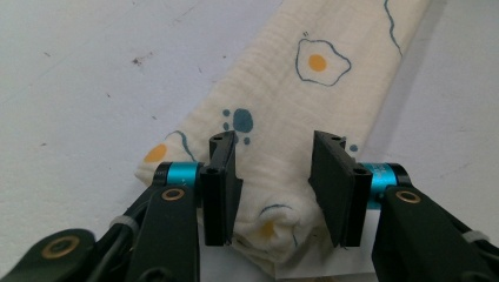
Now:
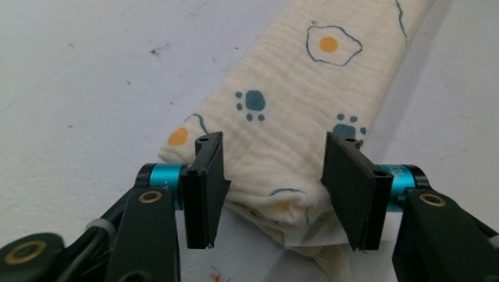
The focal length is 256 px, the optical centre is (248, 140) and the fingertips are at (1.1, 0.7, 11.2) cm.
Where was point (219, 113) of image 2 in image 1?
[204, 132]
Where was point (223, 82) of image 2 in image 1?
[209, 96]
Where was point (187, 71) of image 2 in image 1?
[171, 82]
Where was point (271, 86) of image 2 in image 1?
[259, 105]
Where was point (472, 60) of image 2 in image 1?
[470, 68]
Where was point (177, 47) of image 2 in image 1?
[160, 56]
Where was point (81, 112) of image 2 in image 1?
[56, 128]
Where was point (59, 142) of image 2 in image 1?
[31, 162]
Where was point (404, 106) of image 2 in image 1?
[399, 118]
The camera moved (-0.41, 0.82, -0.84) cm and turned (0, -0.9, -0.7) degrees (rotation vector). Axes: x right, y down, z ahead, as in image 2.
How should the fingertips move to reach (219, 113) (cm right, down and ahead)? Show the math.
Same point in image 1: (204, 132)
Lens distortion: small
With the camera's turn undone = (204, 132) rotated by (0, 0.9, 0.7) degrees = (208, 132)
Parallax in y = 132 − 113 = 19 px
Pixels from centre = 132 − 140 = -8 px
Depth = (focal length × move down − pixels from centre × move ahead) / parallax = (256 × 0.82 − (-8) × (-0.84)) / 19 = (209.92 − 6.72) / 19 = 203.2 / 19 = 10.7 cm
Right of the camera = (x − centre x) × depth / focal length = (219 − 248) × 10.7 / 256 = -1.2 cm
Down from the camera = (y − centre y) × depth / focal length = (113 − 140) × 10.7 / 256 = -1.1 cm
From the fingertips = (right, down, depth) − fingertips = (-1.2, -1.1, 10.7) − (1.1, 0.7, 11.2) = (-2.3, -1.8, -0.5) cm
If I closed now, would that point be between the fingertips? no
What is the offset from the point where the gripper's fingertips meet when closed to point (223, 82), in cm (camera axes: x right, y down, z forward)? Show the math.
Same point in image 1: (209, 96)
Lens distortion: small
With the camera's turn undone = (209, 96) rotated by (0, 0.9, 0.7) degrees = (214, 96)
Parallax in y = 96 − 82 = 14 px
Pixels from centre = 96 − 140 = -44 px
Depth = (focal length × move down − pixels from centre × move ahead) / parallax = (256 × 0.82 − (-44) × (-0.84)) / 14 = (209.92 − 36.96) / 14 = 172.96 / 14 = 12.4 cm
Right of the camera = (x − centre x) × depth / focal length = (223 − 248) × 12.4 / 256 = -1.2 cm
Down from the camera = (y − centre y) × depth / focal length = (82 − 140) × 12.4 / 256 = -2.8 cm
From the fingertips = (right, down, depth) − fingertips = (-1.2, -2.8, 12.4) − (1.1, 0.7, 11.2) = (-2.3, -3.5, 1.2) cm
If I closed now, would that point be between the fingertips? no
